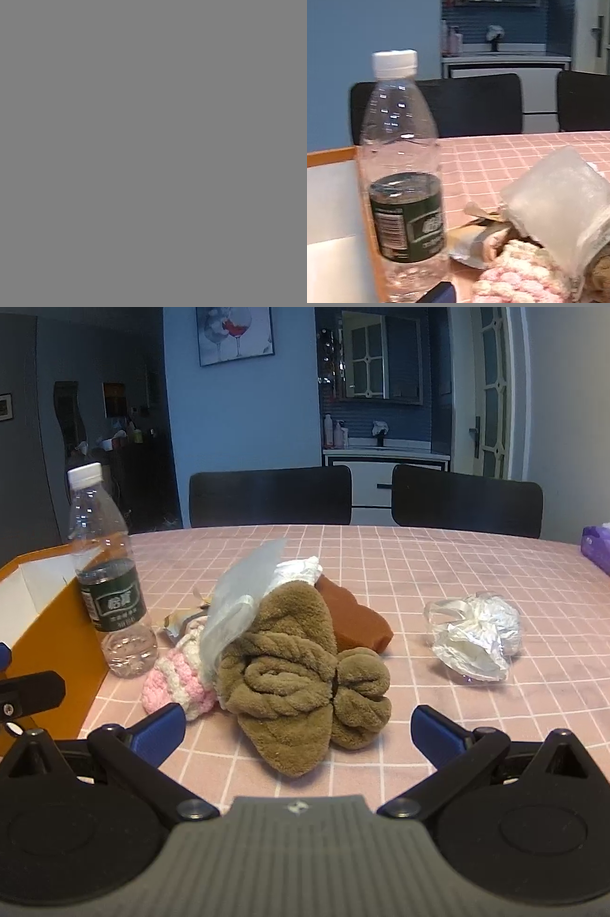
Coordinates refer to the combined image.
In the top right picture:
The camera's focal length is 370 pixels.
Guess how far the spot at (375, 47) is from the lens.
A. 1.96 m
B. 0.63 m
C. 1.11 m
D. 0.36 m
A

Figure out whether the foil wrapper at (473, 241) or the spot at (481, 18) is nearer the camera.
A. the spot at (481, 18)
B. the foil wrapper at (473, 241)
B

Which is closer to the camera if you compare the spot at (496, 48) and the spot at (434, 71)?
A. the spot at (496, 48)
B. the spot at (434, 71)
B

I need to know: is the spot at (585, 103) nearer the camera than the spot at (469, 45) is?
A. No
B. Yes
B

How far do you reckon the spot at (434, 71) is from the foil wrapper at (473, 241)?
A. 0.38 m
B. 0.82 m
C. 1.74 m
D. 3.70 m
C

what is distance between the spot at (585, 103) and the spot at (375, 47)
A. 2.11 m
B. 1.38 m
B

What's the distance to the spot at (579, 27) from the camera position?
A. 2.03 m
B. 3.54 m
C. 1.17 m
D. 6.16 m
A

